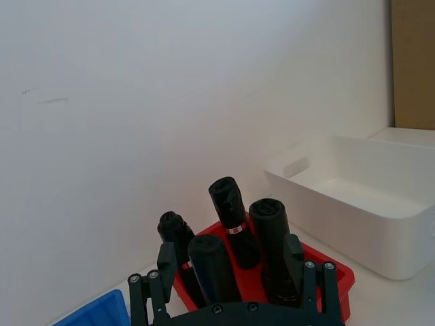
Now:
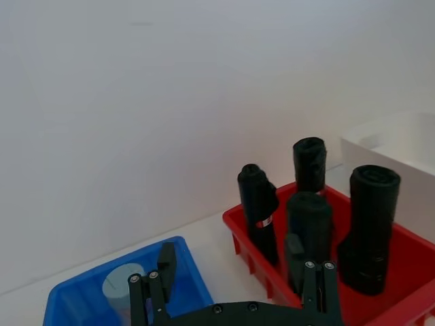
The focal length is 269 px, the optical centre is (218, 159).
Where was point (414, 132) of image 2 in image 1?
[331, 152]
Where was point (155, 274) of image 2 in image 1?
on the gripper
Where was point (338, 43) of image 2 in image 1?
[250, 86]
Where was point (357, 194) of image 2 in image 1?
[255, 227]
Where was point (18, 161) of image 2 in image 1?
out of view
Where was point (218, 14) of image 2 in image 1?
[131, 80]
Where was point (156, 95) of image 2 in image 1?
[83, 159]
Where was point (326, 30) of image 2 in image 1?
[236, 77]
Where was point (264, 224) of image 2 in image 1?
[190, 265]
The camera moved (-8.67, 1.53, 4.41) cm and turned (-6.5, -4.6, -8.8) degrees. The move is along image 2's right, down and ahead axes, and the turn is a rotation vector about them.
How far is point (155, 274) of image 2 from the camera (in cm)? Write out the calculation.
Same point in image 1: it moves with the camera, so can't triangulate
Depth by eye ≈ 15.5 cm
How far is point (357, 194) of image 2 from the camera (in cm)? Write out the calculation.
Same point in image 1: (255, 227)
Lens distortion: small
With the camera's turn undone = (255, 227) rotated by (6.5, 4.6, 8.8) degrees = (268, 202)
Disparity in x = 268 − 357 = -89 px
Pixels from centre = 268 − 218 = 50 px
Depth = (focal length × move right − pixels from centre × move ahead) ÷ disparity = (269 × (-8.67) − 50 × 4.41) ÷ (-89) = (-2332.23 − 220.5) ÷ (-89) = -2552.73 ÷ (-89) = 28.7 cm
